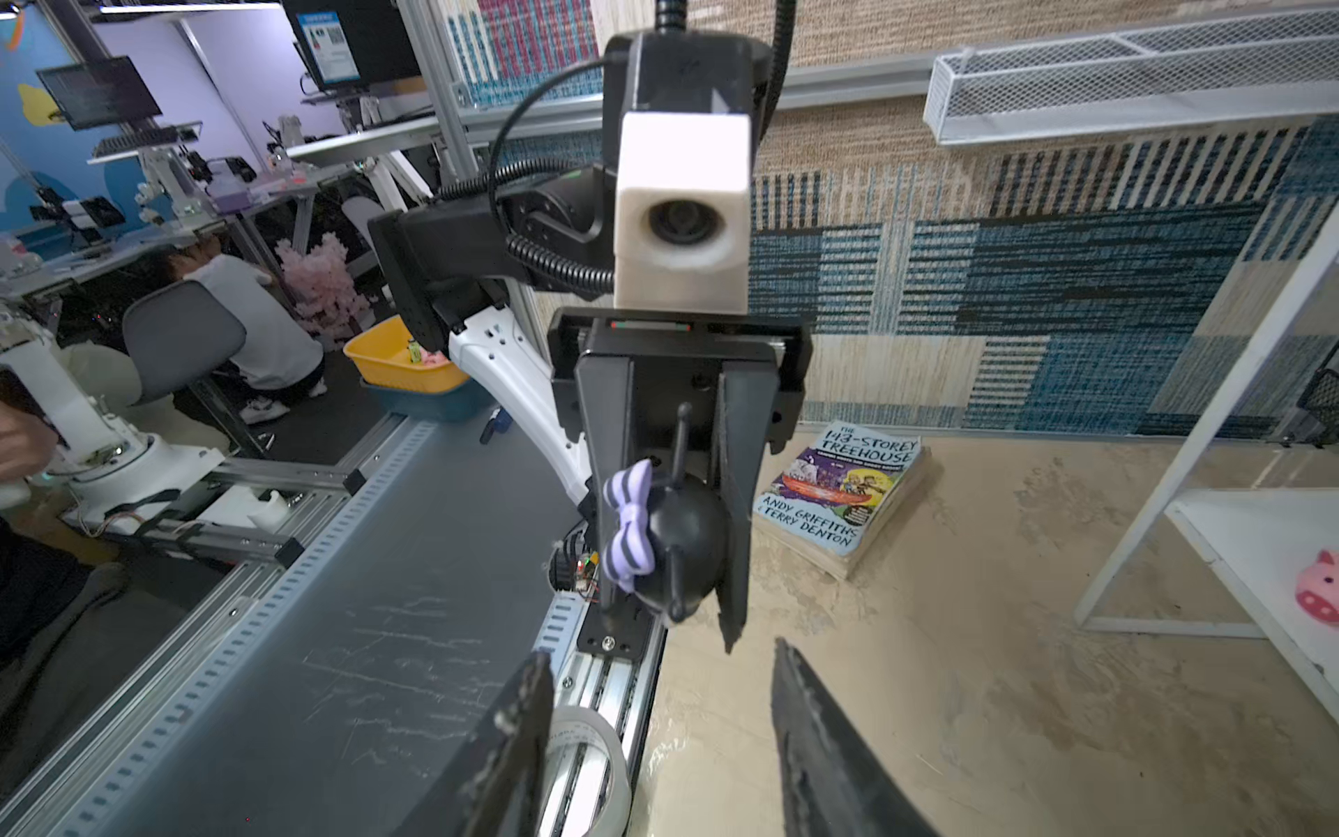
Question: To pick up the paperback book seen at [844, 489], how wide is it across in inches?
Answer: 5.1

